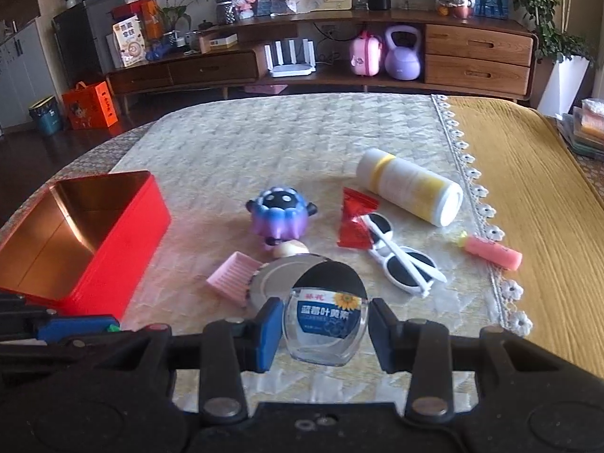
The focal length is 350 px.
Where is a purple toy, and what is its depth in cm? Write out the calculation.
Location: (281, 213)
Endpoints: (252, 222), (315, 205)
Span in pixels = √((315 - 252)² + (222 - 205)²) = 65 px
True span ≈ 6.0 cm
Depth = focal length · true span / span in pixels = 350 · 6.0 / 65 = 32.3 cm
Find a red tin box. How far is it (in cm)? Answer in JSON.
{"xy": [78, 254], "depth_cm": 33.8}
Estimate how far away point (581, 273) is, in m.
0.265
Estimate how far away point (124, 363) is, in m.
0.072
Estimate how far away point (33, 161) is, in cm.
183.0
